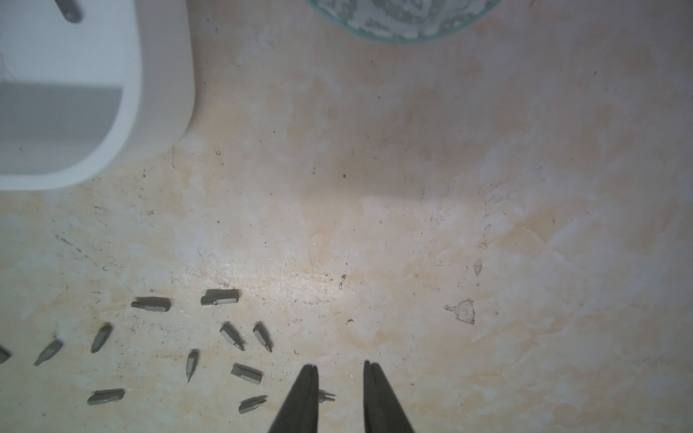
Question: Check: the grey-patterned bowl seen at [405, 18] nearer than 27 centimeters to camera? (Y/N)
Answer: Y

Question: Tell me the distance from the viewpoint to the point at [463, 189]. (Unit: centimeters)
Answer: 16.8 centimeters

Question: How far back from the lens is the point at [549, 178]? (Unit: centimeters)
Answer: 16.9 centimeters

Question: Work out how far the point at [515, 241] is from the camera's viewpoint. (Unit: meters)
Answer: 0.181 meters

